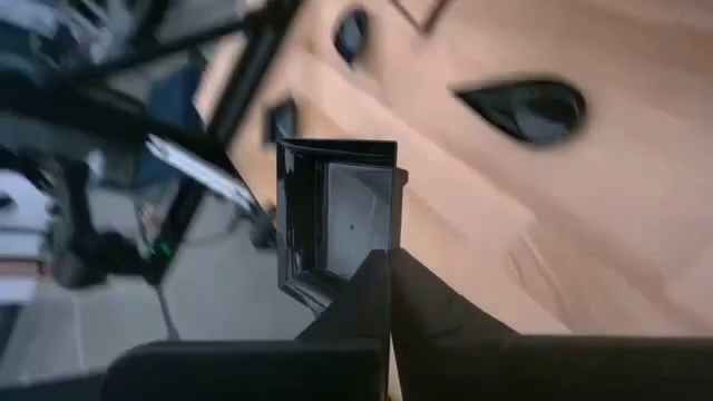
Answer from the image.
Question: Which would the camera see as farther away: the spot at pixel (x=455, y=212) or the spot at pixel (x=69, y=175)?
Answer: the spot at pixel (x=69, y=175)

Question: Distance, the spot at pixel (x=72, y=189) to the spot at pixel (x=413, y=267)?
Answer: 70.7 cm

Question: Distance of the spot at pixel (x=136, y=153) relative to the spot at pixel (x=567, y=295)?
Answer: 52.7 cm

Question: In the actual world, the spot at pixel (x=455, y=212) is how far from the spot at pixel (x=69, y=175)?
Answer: 64.5 cm

